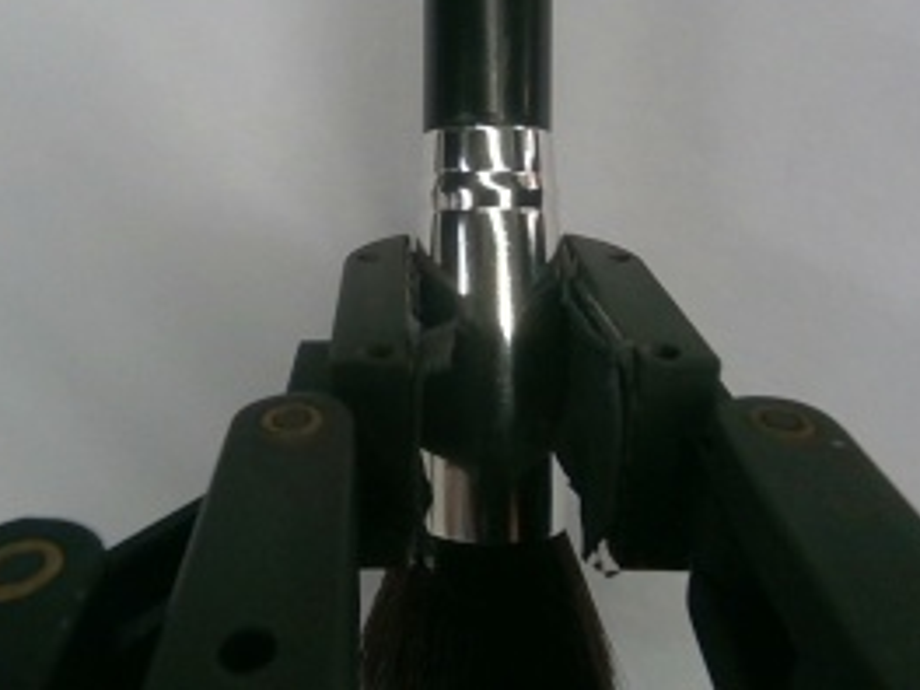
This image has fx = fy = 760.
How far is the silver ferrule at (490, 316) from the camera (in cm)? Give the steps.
Real size ≈ 4.8 cm
Opposite edges: (488, 127), (493, 540)
Size in pixels = √((493 − 488)² + (540 − 127)²) = 413 px
Depth = focal length × real size / size in pixels = 760 × 4.8 / 413 = 8.8 cm
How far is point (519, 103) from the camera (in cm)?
8.9
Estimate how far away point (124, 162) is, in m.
0.157
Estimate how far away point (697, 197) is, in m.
0.148
